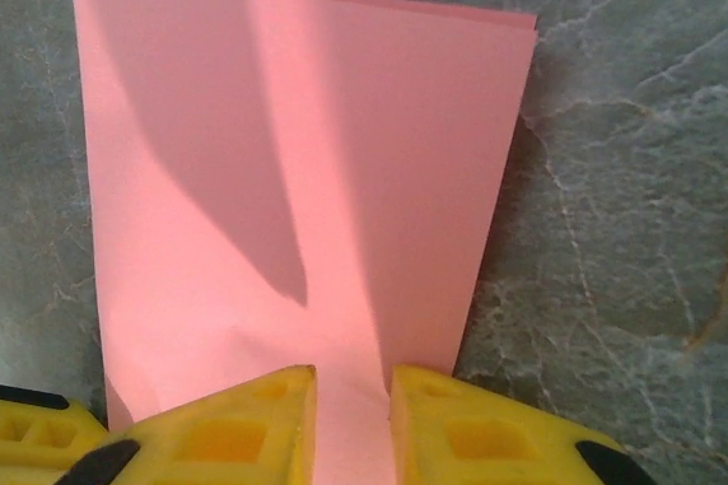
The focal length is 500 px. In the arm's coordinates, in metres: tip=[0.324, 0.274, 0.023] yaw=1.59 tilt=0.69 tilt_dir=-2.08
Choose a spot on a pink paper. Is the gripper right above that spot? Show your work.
Pink paper: at (297, 148)
Where the gripper would land: (367, 381)
Offset right in the image ≈ -0.014 m
Offset up in the image ≈ 0.044 m
Image right, in the arm's axes = (cos(yaw), sin(yaw)) = (cos(1.59), sin(1.59)) = (-0.019, 1.000)
Image up, in the arm's axes = (-sin(yaw), cos(yaw)) = (-1.000, -0.019)
Move = offset right × image right + offset up × image up = -0.014 × (-0.019, 1.000) + 0.044 × (-1.000, -0.019) = (-0.044, -0.015) m
Target = tip + move = (0.324, 0.274) + (-0.044, -0.015) = (0.280, 0.259) m
Distance to move = √((-0.044)² + (-0.015)²) = 0.046 m
Lined up (within 0.02 m)? 0.046 ≥ 0.02, so no
